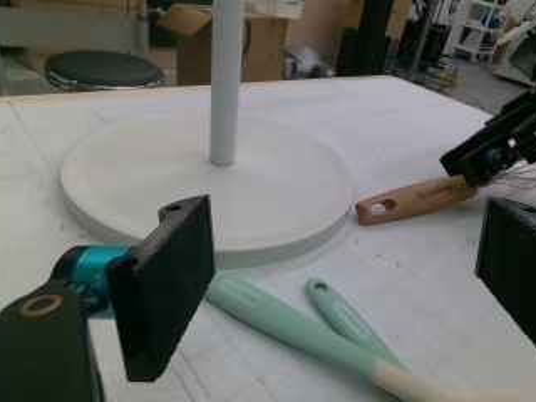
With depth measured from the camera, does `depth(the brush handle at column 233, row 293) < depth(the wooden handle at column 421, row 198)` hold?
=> Yes
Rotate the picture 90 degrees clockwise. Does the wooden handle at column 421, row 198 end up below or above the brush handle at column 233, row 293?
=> Below
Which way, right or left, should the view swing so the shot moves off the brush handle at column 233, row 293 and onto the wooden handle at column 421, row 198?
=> Right
